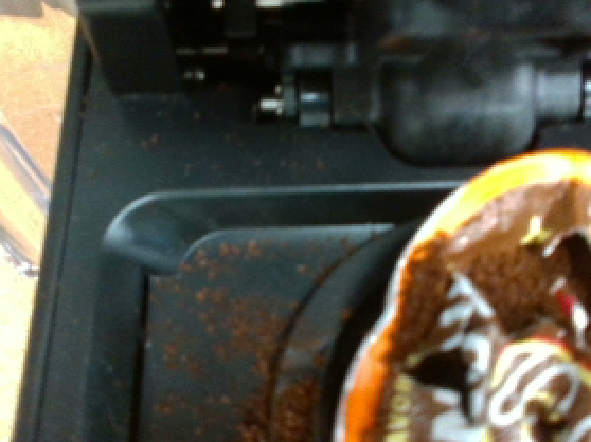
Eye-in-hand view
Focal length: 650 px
> Could you estimate how far the point at (157, 91) is from the camera (cm)? Format: JSON
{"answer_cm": 10.0}
> In terms of depth, which comes first from the camera: the point at (259, 229) or the point at (549, 235)? Format: JSON
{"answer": "point at (549, 235)"}
> What's the camera's distance to the point at (397, 130) (cm)? Format: JSON
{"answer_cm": 9.5}
> More than 20 centimetres between the camera and the point at (87, 341)? Format: JSON
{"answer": false}
> Is distance camera to the point at (206, 390) smaller than 6 centimetres? Format: JSON
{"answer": false}
